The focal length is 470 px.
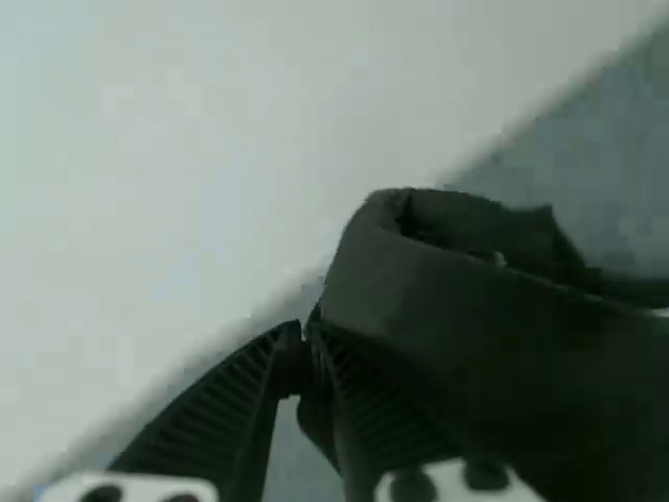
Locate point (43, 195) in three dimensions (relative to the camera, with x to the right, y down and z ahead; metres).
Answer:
(-0.212, -0.042, 0.347)

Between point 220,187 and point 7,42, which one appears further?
point 220,187

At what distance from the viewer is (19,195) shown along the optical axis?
0.34 meters

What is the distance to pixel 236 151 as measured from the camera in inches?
15.59

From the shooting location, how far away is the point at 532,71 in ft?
1.53

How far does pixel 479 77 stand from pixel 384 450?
43.3 centimetres

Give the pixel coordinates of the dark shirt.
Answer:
(470, 303)

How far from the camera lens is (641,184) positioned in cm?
41.2

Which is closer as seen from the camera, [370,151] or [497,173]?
[370,151]

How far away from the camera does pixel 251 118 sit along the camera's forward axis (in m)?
0.39

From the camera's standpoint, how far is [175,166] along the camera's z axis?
381mm

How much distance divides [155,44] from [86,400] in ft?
1.15

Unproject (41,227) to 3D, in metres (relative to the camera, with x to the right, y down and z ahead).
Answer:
(-0.220, -0.018, 0.357)

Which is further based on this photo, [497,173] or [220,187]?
[497,173]

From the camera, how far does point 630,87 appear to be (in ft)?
1.59

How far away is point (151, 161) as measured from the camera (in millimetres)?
370

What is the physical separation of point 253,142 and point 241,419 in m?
0.33

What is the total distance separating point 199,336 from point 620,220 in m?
0.41
